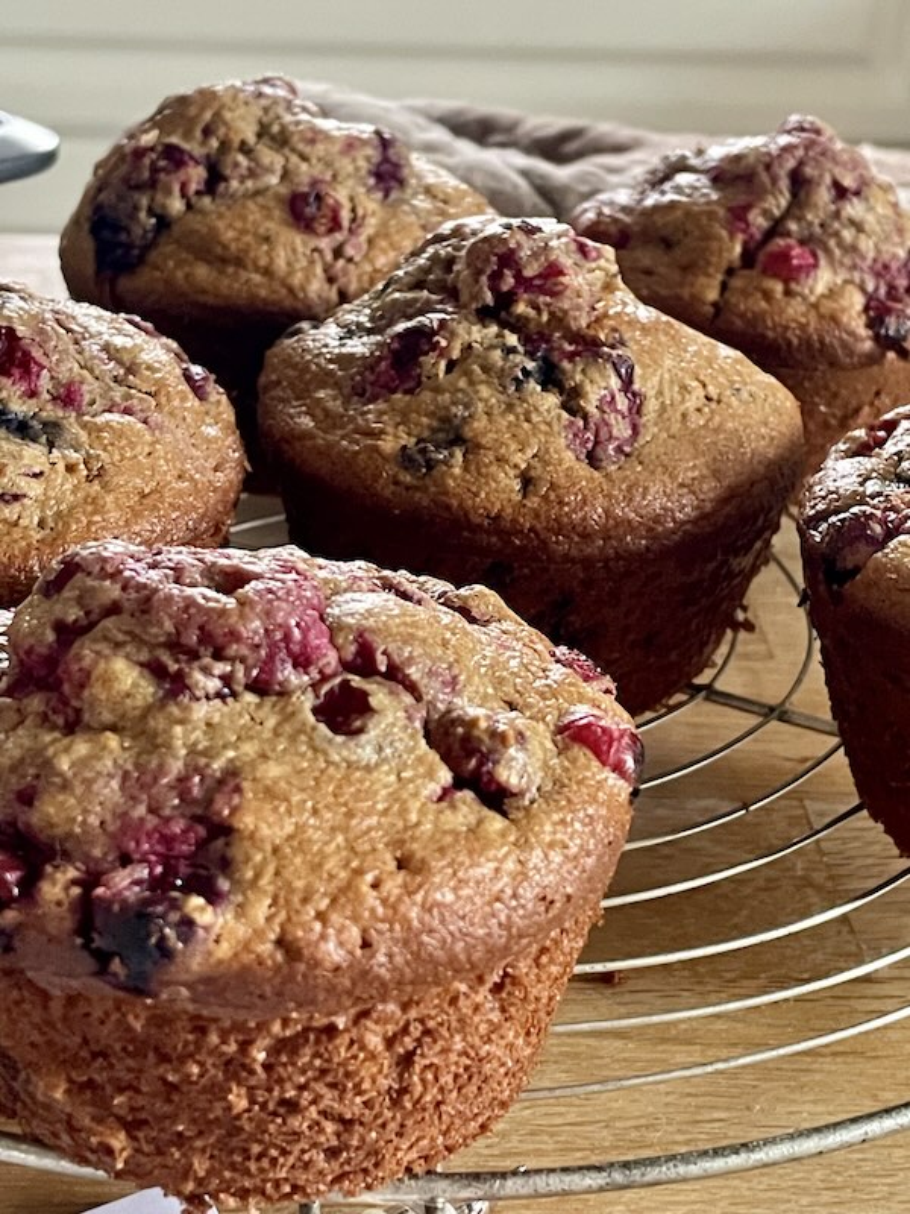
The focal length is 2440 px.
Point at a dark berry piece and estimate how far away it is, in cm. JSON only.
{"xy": [137, 927], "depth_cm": 27.2}
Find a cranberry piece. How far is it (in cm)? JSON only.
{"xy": [608, 419], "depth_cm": 36.7}
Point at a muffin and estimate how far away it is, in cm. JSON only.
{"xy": [537, 445], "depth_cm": 36.3}
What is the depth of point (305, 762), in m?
0.29
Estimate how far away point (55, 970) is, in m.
0.28
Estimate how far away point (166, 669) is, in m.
0.29
